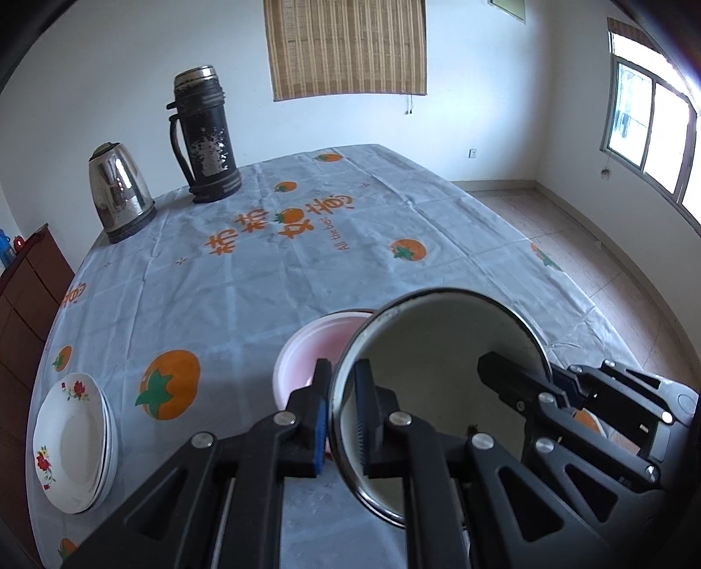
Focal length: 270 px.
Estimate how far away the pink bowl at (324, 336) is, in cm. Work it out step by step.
Actual size ≈ 9.1 cm
Opposite edges: (272, 385), (358, 311)
Size in pixels = √((358 - 272)² + (385 - 311)²) = 113 px
Distance = focal length · actual size / size in pixels = 270 · 9.1 / 113 = 21.7 cm
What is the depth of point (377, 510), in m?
0.077
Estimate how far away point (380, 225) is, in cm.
43.2
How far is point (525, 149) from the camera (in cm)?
216.4
